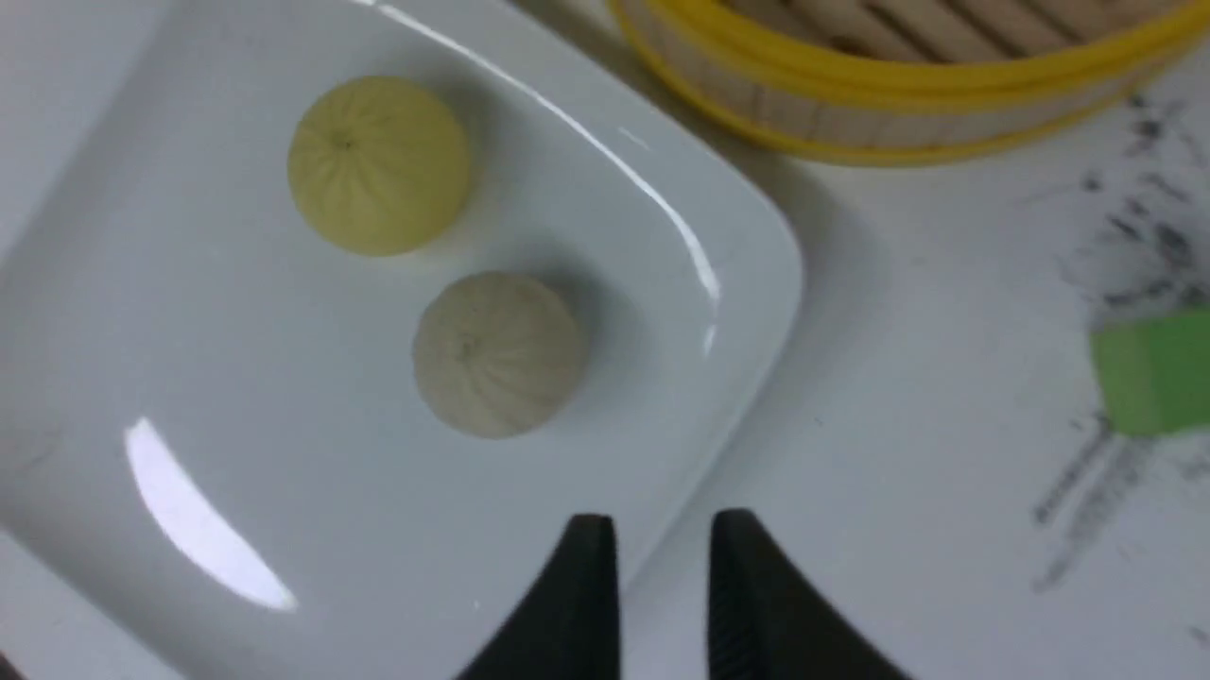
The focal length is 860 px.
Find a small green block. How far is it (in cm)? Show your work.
Location: (1153, 371)
Edge pixels: (1147, 318), (1170, 433)
Apparent size = √((1170 − 1147)² + (433 − 318)²) = 117 px
True size ≈ 3.0 cm
Depth = focal length × true size ÷ apparent size = 860 × 3.0 ÷ 117 = 22.1 cm
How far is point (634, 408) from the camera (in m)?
0.268
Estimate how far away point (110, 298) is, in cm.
29.7
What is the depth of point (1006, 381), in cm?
25.2
